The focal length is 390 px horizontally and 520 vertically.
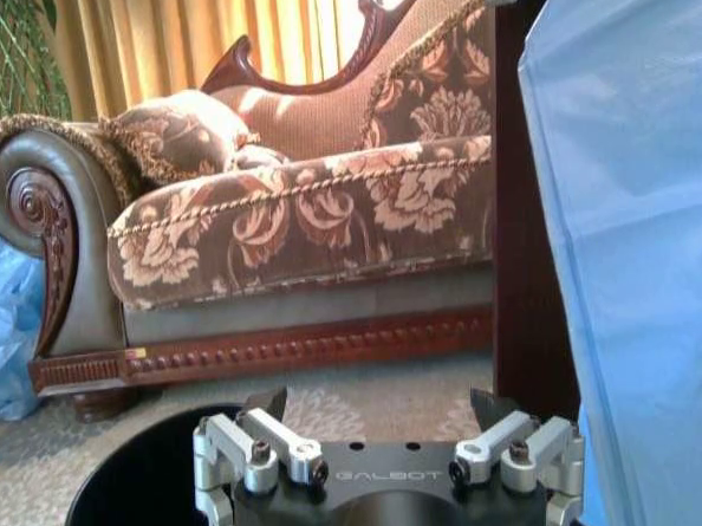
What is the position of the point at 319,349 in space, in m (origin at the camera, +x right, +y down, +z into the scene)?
(-0.082, 0.170, 1.007)

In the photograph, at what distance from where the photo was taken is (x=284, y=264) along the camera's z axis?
2.944 feet

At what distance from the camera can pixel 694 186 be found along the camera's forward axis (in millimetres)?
143

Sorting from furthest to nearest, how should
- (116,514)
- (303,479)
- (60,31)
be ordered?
(60,31) > (116,514) > (303,479)

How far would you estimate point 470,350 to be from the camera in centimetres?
112.9

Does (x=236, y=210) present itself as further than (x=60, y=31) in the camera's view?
No

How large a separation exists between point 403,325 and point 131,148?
2.640ft

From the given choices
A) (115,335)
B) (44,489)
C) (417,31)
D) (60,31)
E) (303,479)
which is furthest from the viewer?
(60,31)

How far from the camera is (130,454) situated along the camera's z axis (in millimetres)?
464

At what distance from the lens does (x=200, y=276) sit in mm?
908

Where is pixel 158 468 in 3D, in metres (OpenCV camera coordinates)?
(-0.249, 0.200, 0.494)

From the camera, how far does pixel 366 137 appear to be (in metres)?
1.485

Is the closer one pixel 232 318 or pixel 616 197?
pixel 616 197

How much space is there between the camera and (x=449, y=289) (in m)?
0.987

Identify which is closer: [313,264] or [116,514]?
[116,514]

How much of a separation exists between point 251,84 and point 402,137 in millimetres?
802

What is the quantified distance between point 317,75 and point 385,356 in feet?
5.955

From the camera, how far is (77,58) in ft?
8.150

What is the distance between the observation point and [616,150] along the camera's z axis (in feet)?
0.504

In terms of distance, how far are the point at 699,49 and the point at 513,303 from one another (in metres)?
0.491

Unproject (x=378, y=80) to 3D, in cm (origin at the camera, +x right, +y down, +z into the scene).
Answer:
(10.9, -53.2, 150.2)

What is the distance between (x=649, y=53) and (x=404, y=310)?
868mm

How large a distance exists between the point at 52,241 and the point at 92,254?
0.323 ft
